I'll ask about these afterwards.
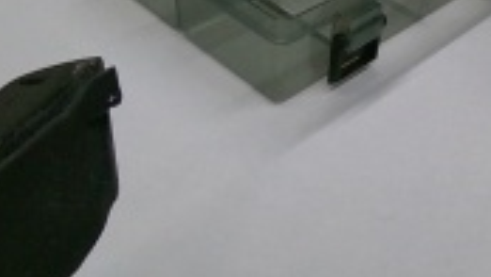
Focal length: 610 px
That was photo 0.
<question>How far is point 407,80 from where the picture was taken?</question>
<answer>around 10.1 inches</answer>
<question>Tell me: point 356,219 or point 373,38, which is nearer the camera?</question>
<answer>point 356,219</answer>
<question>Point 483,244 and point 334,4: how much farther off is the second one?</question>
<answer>around 1.2 inches</answer>
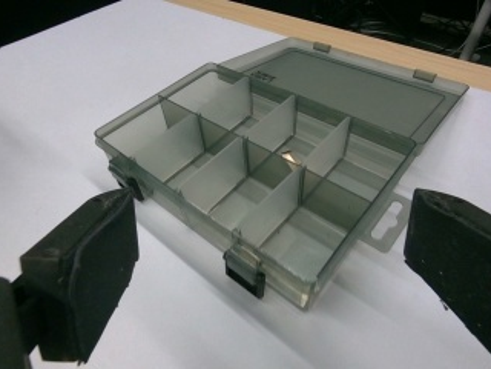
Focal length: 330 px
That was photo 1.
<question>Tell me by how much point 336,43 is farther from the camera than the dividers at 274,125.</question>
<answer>around 7.2 inches</answer>
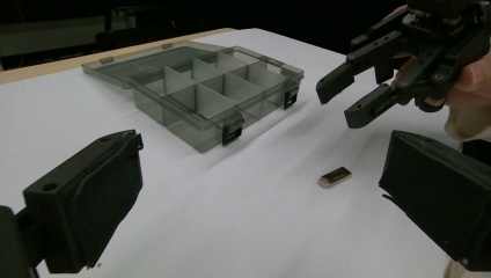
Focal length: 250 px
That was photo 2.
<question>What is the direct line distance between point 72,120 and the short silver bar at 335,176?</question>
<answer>around 11.5 inches</answer>
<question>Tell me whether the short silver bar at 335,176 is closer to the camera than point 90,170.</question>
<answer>nope</answer>
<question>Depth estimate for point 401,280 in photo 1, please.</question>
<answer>around 7.9 inches</answer>
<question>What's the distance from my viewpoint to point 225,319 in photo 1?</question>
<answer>around 7.6 inches</answer>
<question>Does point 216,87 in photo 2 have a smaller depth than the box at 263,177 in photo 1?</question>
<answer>nope</answer>
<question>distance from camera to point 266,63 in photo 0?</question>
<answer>around 9.4 inches</answer>
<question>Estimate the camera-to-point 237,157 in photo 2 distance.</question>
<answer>around 10.3 inches</answer>
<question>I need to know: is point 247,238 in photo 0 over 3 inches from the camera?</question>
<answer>yep</answer>
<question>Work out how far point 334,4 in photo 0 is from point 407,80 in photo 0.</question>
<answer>around 2.1 inches</answer>
